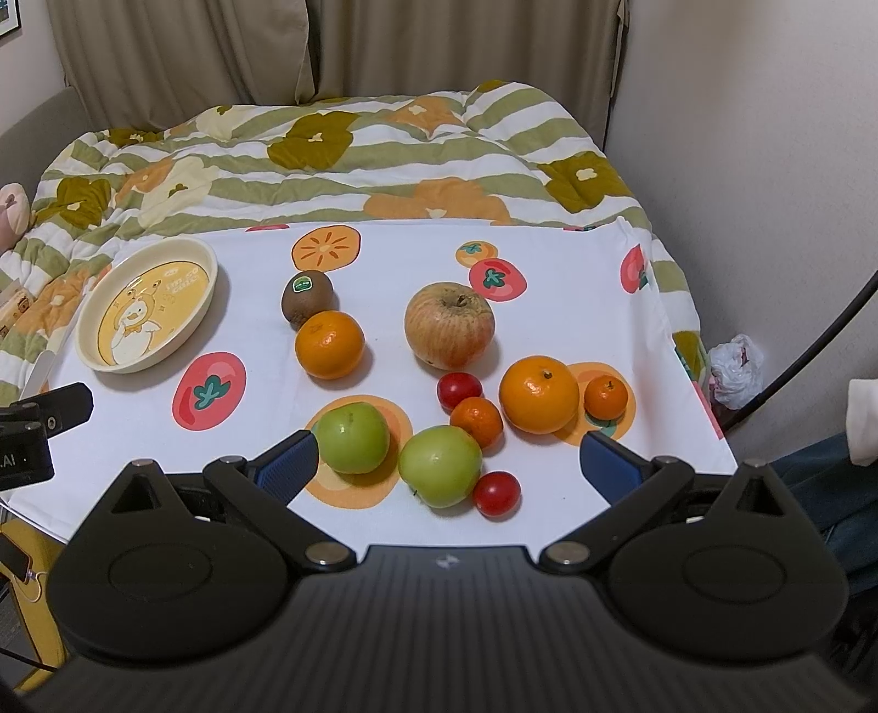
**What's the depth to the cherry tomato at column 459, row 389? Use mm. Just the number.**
315

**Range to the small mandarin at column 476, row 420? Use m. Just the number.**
0.288

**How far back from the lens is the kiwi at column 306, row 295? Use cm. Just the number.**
35.5

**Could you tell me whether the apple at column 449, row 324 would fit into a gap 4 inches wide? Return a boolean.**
true

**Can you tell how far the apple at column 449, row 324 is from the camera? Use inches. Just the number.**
12.0

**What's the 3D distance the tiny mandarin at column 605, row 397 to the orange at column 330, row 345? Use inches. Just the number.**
8.8

